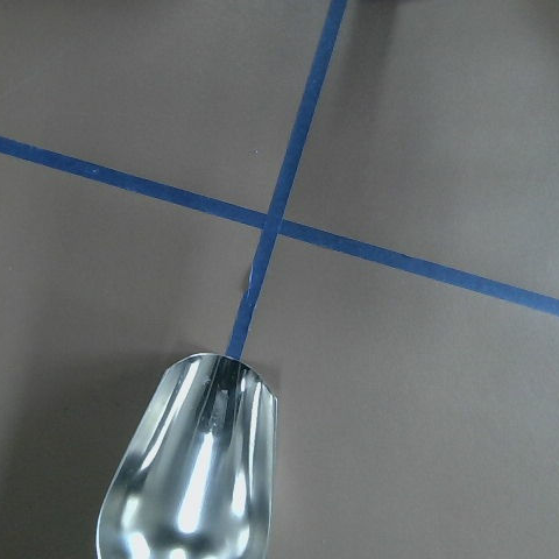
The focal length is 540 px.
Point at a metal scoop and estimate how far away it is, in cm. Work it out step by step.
Position in the image: (189, 494)
Edges: (125, 455), (272, 461)
Size in pixels = sqrt((272 - 125)^2 + (461 - 455)^2) = 147 px
Physical size: about 8.9 cm
Distance = focal length * physical size / size in pixels = 540 * 8.9 / 147 = 32.7 cm
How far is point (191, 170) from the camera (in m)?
0.343
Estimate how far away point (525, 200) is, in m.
0.343
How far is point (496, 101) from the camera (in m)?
0.343
